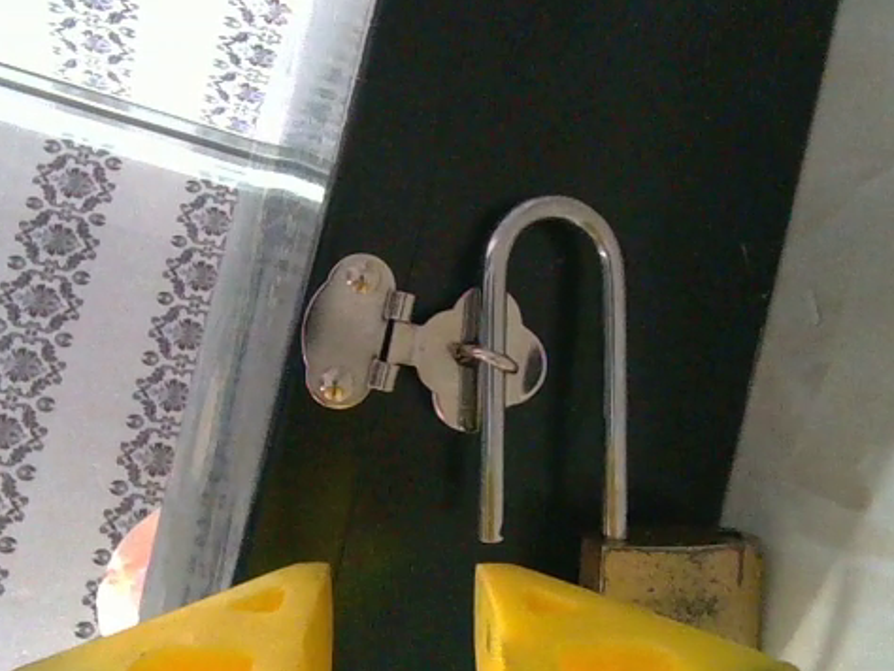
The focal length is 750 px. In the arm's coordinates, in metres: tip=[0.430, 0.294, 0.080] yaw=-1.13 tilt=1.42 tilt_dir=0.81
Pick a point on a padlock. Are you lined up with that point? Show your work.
Padlock: pixel (698, 577)
Where the gripper would land, going straight down: (816, 658)
Error right in the picture: about -0.004 m
Error up in the picture: about 0.012 m
Picture right, in the arm's axes = (cos(yaw), sin(yaw)) = (cos(-1.13), sin(-1.13)) = (0.427, -0.904)
Picture up, in the arm's axes = (-sin(yaw), cos(yaw)) = (0.904, 0.427)
Move = error right * picture right + error up * picture up = -0.004 * (0.427, -0.904) + 0.012 * (0.904, 0.427) = (0.009, 0.009) m
New position = tip + move = (0.430, 0.294) + (0.009, 0.009) = (0.439, 0.303) m
Distance to move = sqrt(0.009^2 + 0.009^2) = 0.013 m
Lined up (within 0.02 m)? 0.013 < 0.02, so yes
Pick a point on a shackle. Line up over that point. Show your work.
Shackle: pixel (615, 304)
Where the gripper would land, going straight down: (816, 658)
Error right in the picture: about 0.019 m (measured parallel to the ground, though from here the point appears left of the landing spot)
Error up in the picture: about 0.044 m
Picture right, in the arm's axes = (cos(yaw), sin(yaw)) = (cos(-1.13), sin(-1.13)) = (0.427, -0.904)
Picture up, in the arm's axes = (-sin(yaw), cos(yaw)) = (0.904, 0.427)
Move = error right * picture right + error up * picture up = 0.019 * (0.427, -0.904) + 0.044 * (0.904, 0.427) = (0.048, 0.002) m
New position = tip + move = (0.430, 0.294) + (0.048, 0.002) = (0.478, 0.296) m
Distance to move = sqrt(0.048^2 + 0.002^2) = 0.048 m
Lined up before the move (within 0.02 m)? 0.048 >= 0.02, so no
